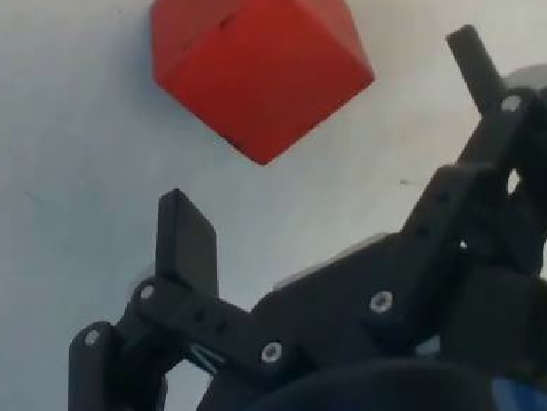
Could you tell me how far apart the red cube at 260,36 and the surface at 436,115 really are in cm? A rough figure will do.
about 11 cm
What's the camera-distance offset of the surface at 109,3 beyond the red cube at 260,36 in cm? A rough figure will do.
about 4 cm
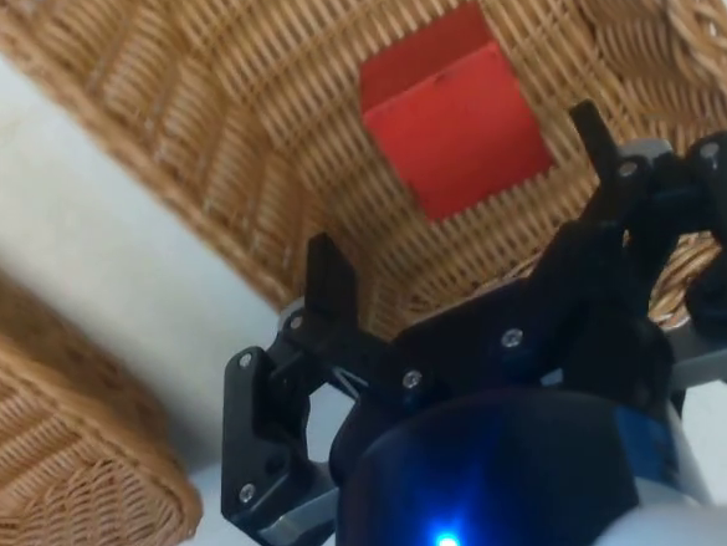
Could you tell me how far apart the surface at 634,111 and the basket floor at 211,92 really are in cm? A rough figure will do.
about 17 cm
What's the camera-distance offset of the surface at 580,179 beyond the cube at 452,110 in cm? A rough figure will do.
about 7 cm
